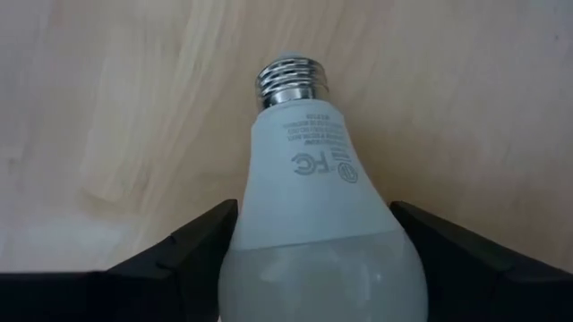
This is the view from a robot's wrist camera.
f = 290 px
Query: Which is closer to where the photo was taken from, the metallic socket or the lightbulb? Tell me briefly.
Result: The lightbulb is closer.
Query: how far between the metallic socket at [291, 80] and the lightbulb at [323, 265]
Round it. Tell me briefly.
Result: Approximately 6 cm.
